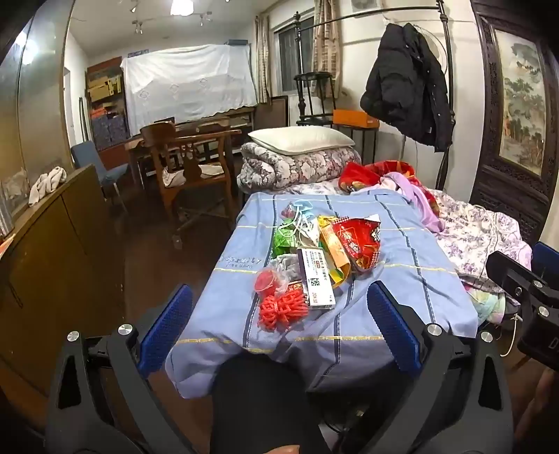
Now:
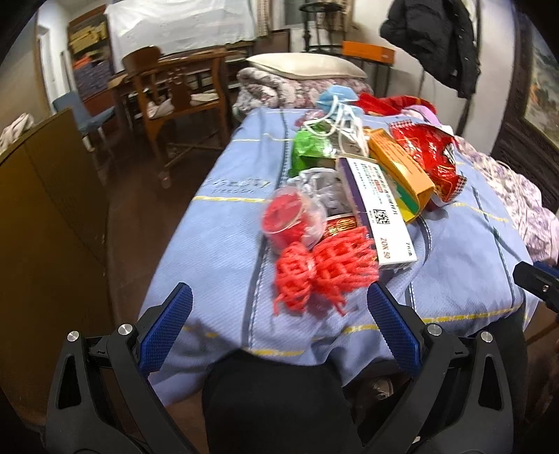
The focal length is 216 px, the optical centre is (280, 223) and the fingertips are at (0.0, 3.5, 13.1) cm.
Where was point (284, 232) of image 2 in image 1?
[265, 290]
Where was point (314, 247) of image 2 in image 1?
[278, 297]
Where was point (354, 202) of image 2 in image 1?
[301, 274]
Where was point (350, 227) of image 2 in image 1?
[298, 287]
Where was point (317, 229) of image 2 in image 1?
[282, 289]
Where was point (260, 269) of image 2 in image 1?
[253, 309]
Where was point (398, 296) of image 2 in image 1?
[326, 324]
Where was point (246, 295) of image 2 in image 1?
[245, 321]
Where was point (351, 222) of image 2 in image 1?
[302, 284]
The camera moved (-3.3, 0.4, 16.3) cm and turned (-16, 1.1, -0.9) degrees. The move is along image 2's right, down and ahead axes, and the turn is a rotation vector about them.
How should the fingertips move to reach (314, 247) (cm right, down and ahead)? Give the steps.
Match in image 1: (278, 297)
Lens distortion: small
Corrected for the turn = (278, 297) rotated by (16, -1.1, 0.9) degrees = (273, 234)
Shift in x = 273 - 314 = -41 px
Pixels from centre = 273 - 280 = -7 px
Depth = (focal length * move right - pixels from centre * move ahead) / shift = (216 * (-3.3) - (-7) * 16.3) / (-41) = (-712.8 - (-114.1)) / (-41) = -598.7 / (-41) = 14.6 cm
Right of the camera = (x - centre x) * depth / focal length = (314 - 280) * 14.6 / 216 = 2.3 cm
Down from the camera = (y - centre y) * depth / focal length = (247 - 223) * 14.6 / 216 = 1.6 cm
Offset = (right, down, depth) - fingertips = (2.3, 1.6, 14.6) - (0.0, 3.5, 13.1) = (2.3, -1.9, 1.5) cm
Between the fingers? no
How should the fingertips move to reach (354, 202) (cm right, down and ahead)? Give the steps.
Match in image 1: (301, 274)
Lens distortion: small
Corrected for the turn = (301, 274) rotated by (16, -1.1, 0.9) degrees = (296, 213)
Shift in x = 296 - 354 = -58 px
Pixels from centre = 296 - 280 = 16 px
Depth = (focal length * move right - pixels from centre * move ahead) / shift = (216 * (-3.3) - 16 * 16.3) / (-58) = (-712.8 - 260.8) / (-58) = -973.6 / (-58) = 16.8 cm
Right of the camera ≈ 6.0 cm
Down from the camera ≈ -1.7 cm
Offset = (right, down, depth) - fingertips = (6.0, -1.7, 16.8) - (0.0, 3.5, 13.1) = (6.0, -5.2, 3.7) cm
Between the fingers? no
